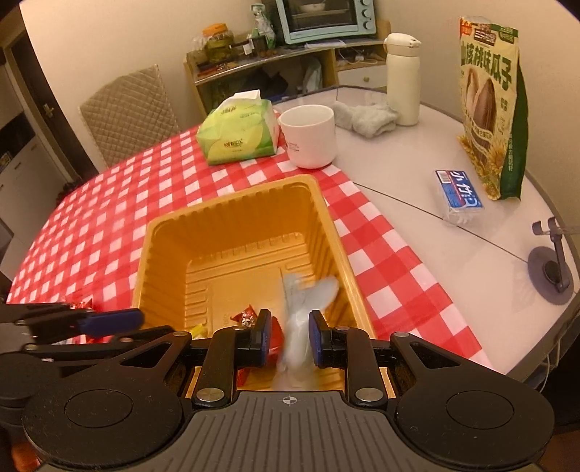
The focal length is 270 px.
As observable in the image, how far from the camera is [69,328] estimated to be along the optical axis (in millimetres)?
142

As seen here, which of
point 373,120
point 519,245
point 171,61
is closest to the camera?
point 519,245

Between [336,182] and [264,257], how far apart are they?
15.5cm

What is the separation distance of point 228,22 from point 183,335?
4.775 feet

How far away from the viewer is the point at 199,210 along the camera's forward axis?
0.309 meters

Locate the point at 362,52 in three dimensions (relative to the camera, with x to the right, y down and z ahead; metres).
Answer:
(0.352, -0.955, 1.011)

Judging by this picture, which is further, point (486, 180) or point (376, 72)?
point (376, 72)

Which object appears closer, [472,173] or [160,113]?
[472,173]

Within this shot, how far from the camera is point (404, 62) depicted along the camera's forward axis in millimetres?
369

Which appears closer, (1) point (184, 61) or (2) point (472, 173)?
(2) point (472, 173)

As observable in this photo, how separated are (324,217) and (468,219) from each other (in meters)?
0.199

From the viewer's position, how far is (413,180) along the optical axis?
0.370m

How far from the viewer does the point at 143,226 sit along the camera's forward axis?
1.381 ft

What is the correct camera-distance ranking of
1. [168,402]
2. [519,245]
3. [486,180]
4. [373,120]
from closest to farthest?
[168,402] → [519,245] → [486,180] → [373,120]

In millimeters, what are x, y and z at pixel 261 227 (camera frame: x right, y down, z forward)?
(-34, -29, 334)

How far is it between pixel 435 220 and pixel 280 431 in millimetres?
343

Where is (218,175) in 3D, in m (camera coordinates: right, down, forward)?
(-0.128, -0.135, 0.462)

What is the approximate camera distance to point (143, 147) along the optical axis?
3.614ft

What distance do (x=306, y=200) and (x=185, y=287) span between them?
182 millimetres

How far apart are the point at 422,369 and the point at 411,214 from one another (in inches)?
12.08

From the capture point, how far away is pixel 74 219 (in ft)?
1.679

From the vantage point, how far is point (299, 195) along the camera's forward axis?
12.29 inches

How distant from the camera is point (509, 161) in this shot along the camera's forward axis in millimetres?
262
